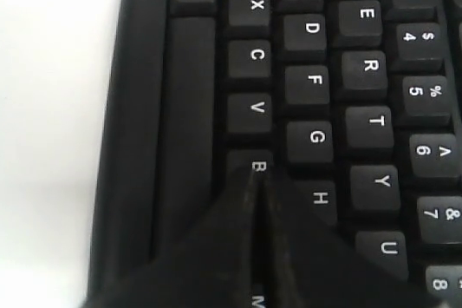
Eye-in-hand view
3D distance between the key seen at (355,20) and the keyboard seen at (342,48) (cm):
1.0
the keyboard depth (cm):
14.5
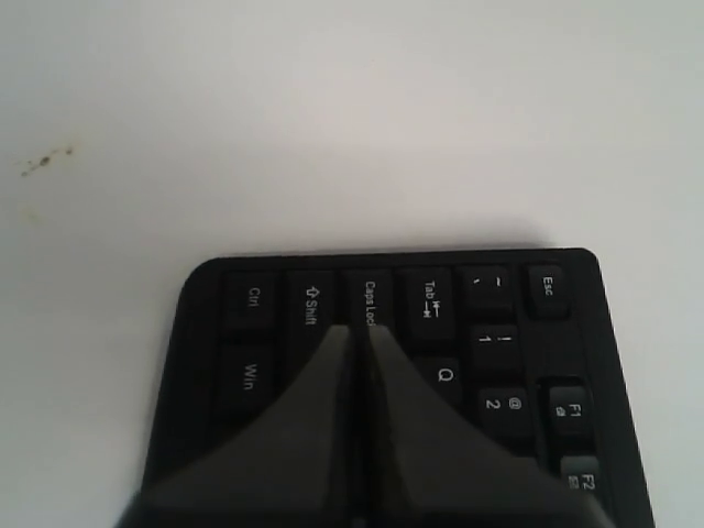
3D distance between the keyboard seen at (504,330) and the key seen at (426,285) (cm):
2.7
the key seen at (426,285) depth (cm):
17.3
